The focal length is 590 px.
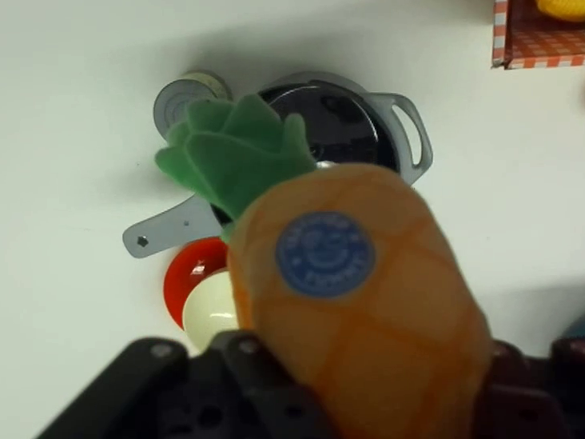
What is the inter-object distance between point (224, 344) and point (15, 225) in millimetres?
394

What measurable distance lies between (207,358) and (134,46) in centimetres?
33.9

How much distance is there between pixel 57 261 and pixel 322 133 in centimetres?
25.4

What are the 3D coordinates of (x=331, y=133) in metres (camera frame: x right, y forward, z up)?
(0.022, 0.351, 0.050)

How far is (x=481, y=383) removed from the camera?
4.40 inches

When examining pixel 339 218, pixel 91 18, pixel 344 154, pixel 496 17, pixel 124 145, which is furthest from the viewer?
pixel 124 145

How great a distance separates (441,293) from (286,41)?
31.1 centimetres

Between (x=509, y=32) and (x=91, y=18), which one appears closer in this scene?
(x=509, y=32)

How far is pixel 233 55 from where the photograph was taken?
1.343ft

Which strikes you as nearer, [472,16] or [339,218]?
[339,218]

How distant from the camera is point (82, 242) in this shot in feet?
1.507

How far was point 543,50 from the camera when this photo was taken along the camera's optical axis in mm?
320

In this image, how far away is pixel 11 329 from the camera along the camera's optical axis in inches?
19.28

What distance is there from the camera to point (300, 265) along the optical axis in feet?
0.428

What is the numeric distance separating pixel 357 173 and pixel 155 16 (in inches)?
11.89

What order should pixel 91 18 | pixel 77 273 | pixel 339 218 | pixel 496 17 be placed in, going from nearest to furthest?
pixel 339 218
pixel 496 17
pixel 91 18
pixel 77 273

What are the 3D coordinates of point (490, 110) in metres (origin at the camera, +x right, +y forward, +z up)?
(0.132, 0.424, 0.073)

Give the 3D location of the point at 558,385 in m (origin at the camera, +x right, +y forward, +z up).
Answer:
(0.050, 0.119, -0.032)

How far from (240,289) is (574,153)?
36.3 centimetres

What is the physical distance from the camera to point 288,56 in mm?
410

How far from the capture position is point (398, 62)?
1.351ft

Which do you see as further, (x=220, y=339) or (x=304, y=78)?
(x=304, y=78)

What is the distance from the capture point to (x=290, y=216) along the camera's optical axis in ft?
0.457
